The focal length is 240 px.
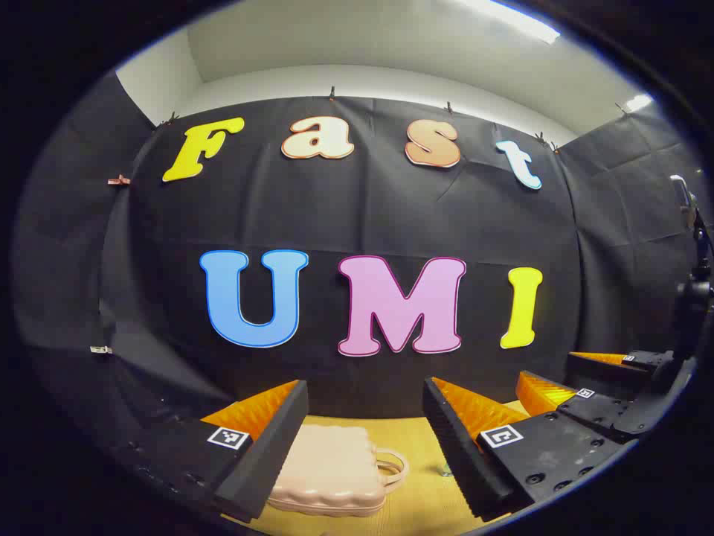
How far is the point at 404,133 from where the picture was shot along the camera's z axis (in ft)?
2.433

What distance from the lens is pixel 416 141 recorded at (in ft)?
2.436

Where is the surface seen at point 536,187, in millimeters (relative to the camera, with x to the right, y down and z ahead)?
(746, -391, 732)

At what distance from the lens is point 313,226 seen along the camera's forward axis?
26.12 inches

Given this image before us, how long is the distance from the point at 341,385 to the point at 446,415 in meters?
0.641

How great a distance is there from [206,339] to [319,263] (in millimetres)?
475

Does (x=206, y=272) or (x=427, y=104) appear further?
(x=427, y=104)

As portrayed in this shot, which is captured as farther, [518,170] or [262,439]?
[518,170]

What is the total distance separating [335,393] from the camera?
639mm

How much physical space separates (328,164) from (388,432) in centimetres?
99.8

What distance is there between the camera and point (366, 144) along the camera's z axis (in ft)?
2.322

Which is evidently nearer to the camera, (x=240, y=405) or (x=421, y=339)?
(x=240, y=405)

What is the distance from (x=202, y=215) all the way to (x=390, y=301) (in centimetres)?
67.7

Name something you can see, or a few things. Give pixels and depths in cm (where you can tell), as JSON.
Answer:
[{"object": "suitcase", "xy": [329, 470]}, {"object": "table", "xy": [419, 447], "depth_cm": 49.0}]

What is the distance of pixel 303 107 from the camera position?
740mm

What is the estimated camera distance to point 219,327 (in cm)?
62.0

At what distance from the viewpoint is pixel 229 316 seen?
62.2 centimetres

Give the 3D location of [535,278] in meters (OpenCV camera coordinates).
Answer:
(0.618, 0.036, 0.655)
